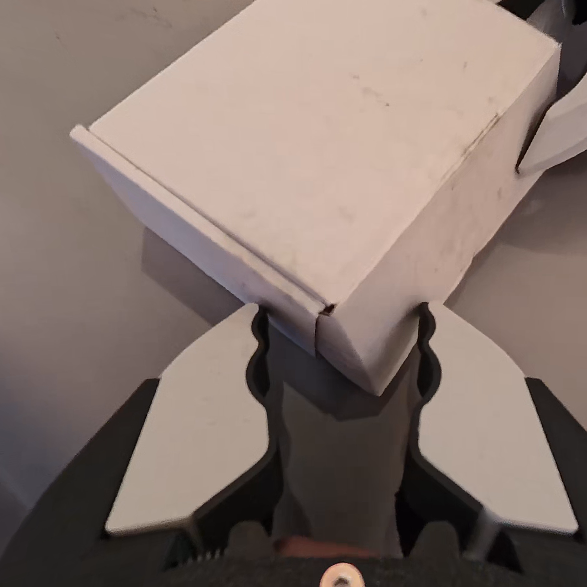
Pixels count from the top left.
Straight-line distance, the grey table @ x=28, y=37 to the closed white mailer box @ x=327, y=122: 0.203 meters.
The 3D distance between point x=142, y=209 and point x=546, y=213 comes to 0.187 meters.
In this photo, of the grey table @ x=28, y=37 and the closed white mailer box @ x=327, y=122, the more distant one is the grey table.
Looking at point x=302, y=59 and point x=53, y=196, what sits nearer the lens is point x=302, y=59.
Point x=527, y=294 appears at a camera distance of 0.159 meters.
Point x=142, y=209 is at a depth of 0.156 meters.
